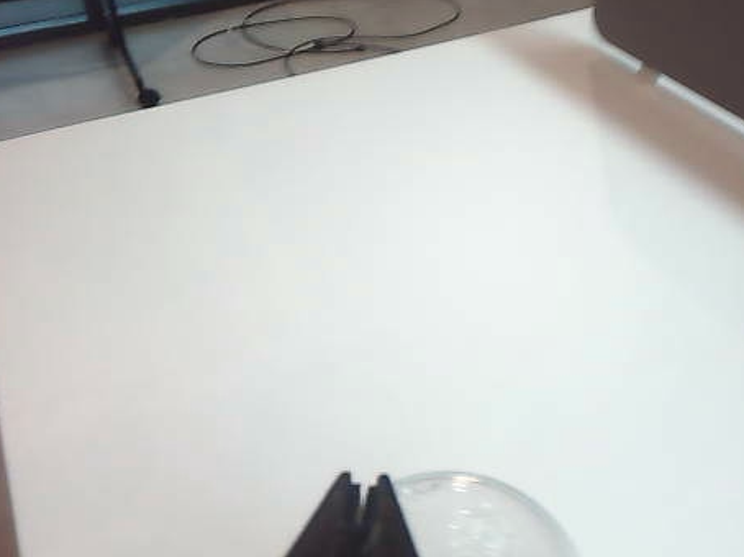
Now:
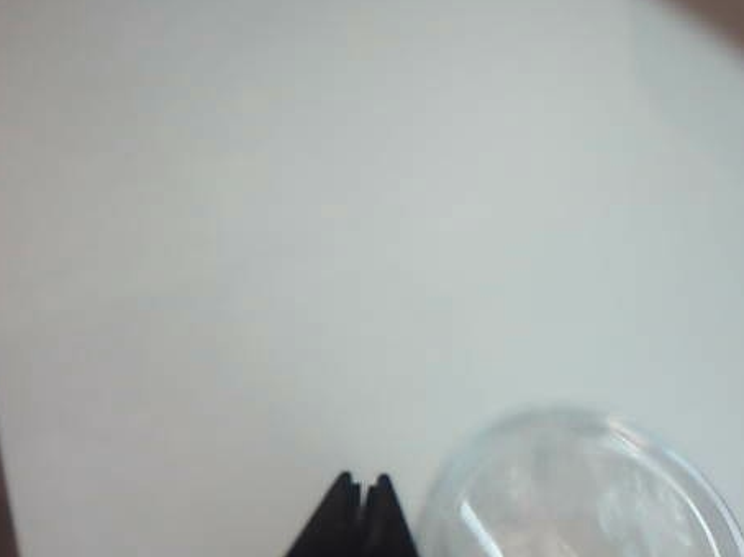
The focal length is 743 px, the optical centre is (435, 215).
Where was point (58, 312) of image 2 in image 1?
[77, 431]
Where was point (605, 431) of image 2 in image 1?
[580, 546]
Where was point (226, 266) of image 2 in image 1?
[233, 387]
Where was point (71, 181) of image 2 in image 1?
[93, 307]
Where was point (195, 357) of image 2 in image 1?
[202, 475]
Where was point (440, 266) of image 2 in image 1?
[428, 387]
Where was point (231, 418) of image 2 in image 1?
[233, 533]
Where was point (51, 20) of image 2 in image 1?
[81, 159]
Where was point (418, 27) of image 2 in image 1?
[412, 164]
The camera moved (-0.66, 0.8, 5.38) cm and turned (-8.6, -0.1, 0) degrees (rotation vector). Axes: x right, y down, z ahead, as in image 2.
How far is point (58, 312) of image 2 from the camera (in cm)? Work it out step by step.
Same point in image 1: (77, 431)
Lens distortion: small
Corrected for the turn = (77, 431) rotated by (8.6, 0.1, 0) degrees = (90, 314)
Shift in x = 90 − 58 = 32 px
Pixels from centre = 90 − 435 = -345 px
Depth = (focal length × move right − pixels from centre × move ahead) ÷ shift = (743 × (-0.66) − (-345) × 5.38) ÷ 32 = (-490.38 − (-1856.1)) ÷ 32 = 1365.72 ÷ 32 = 42.7 cm
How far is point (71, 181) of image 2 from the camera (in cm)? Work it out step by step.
Same point in image 1: (93, 307)
Lens distortion: small
Corrected for the turn = (93, 307) rotated by (8.6, 0.1, 0) degrees = (97, 195)
Shift in x = 97 − 71 = 26 px
Pixels from centre = 97 − 435 = -338 px
Depth = (focal length × move right − pixels from centre × move ahead) ÷ shift = (743 × (-0.66) − (-338) × 5.38) ÷ 26 = (-490.38 − (-1818.44)) ÷ 26 = 1328.06 ÷ 26 = 51.1 cm
